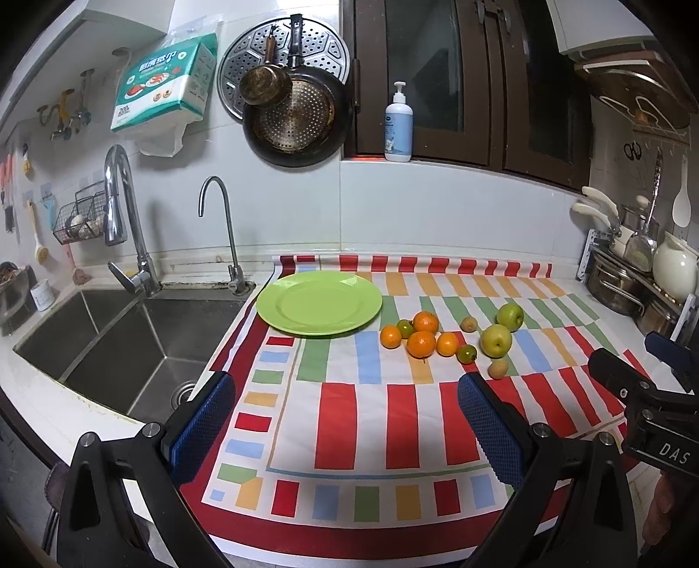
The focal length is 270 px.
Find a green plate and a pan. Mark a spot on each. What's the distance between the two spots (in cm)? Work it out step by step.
Green plate: pixel (314, 302), depth ≈ 48.3 cm
Pan: pixel (302, 131), depth ≈ 44.2 cm
Gap across the image ≈ 33.1 cm
Depth gap = 48.3 - 44.2 = 4.1 cm
Total distance = sqrt(gap across the image^2 + depth gap^2) = sqrt(33.1^2 + 4.1^2) = 33.4 cm
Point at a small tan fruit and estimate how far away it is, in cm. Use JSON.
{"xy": [498, 367], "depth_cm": 30.6}
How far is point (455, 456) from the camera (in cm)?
22.4
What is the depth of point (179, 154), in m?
0.49
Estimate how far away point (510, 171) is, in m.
0.55
